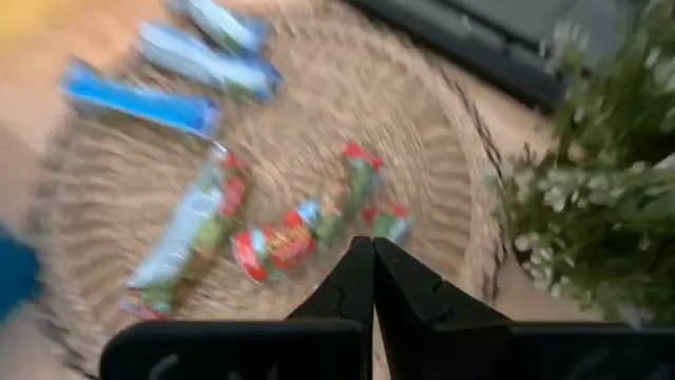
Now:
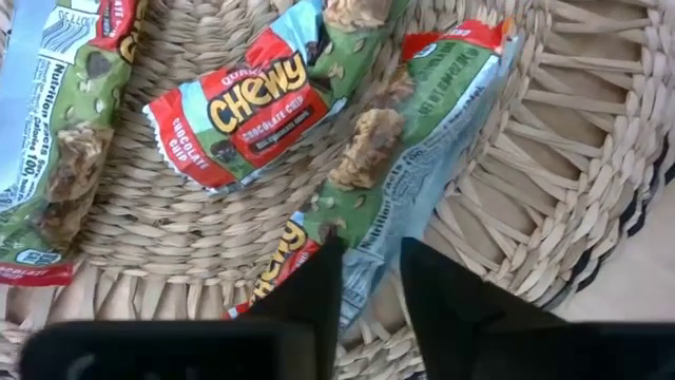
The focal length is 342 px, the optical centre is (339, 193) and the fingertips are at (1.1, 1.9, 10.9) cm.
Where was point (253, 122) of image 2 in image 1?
[282, 249]
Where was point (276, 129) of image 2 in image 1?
[293, 254]
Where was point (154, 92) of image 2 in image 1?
[235, 233]
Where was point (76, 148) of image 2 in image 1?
[201, 253]
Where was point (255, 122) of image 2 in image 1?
[283, 250]
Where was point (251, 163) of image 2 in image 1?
[278, 268]
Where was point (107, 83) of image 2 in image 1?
[220, 226]
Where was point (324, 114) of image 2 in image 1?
[316, 250]
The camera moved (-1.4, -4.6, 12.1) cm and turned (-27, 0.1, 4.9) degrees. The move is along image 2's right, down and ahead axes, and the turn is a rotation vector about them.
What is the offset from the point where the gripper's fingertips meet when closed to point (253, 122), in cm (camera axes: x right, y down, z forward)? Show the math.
In image 1: (282, 249)
Lens distortion: small
With the camera's turn undone = (282, 249) rotated by (27, -0.1, -4.9) degrees = (278, 89)
Disparity in y = 89 − 122 = -33 px
Pixels from centre = 89 − 193 = -104 px
Depth = (focal length × move down − pixels from centre × move ahead) ÷ disparity = (342 × (-4.6) − (-104) × 12.1) ÷ (-33) = (-1573.2 − (-1258.4)) ÷ (-33) = -314.8 ÷ (-33) = 9.5 cm
Right of the camera = (x − centre x) × depth ÷ focal length = (253 − 339) × 9.5 ÷ 342 = -2.4 cm
Down from the camera = (y − centre y) × depth ÷ focal length = (122 − 193) × 9.5 ÷ 342 = -2.0 cm
Offset = (right, down, depth) − fingertips = (-2.4, -2.0, 9.5) − (1.1, 1.9, 10.9) = (-3.5, -3.9, -1.4) cm
Between the fingers? no
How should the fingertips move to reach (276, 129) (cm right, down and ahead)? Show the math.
In image 1: (293, 254)
Lens distortion: small
With the camera's turn undone = (293, 254) rotated by (27, -0.1, -4.9) degrees = (290, 93)
Disparity in y = 93 − 129 = -36 px
Pixels from centre = 93 − 193 = -100 px
Depth = (focal length × move down − pixels from centre × move ahead) ÷ disparity = (342 × (-4.6) − (-100) × 12.1) ÷ (-36) = (-1573.2 − (-1210)) ÷ (-36) = -363.2 ÷ (-36) = 10.1 cm
Right of the camera = (x − centre x) × depth ÷ focal length = (276 − 339) × 10.1 ÷ 342 = -1.9 cm
Down from the camera = (y − centre y) × depth ÷ focal length = (129 − 193) × 10.1 ÷ 342 = -1.9 cm
Offset = (right, down, depth) − fingertips = (-1.9, -1.9, 10.1) − (1.1, 1.9, 10.9) = (-3.0, -3.8, -0.8) cm
Between the fingers? no
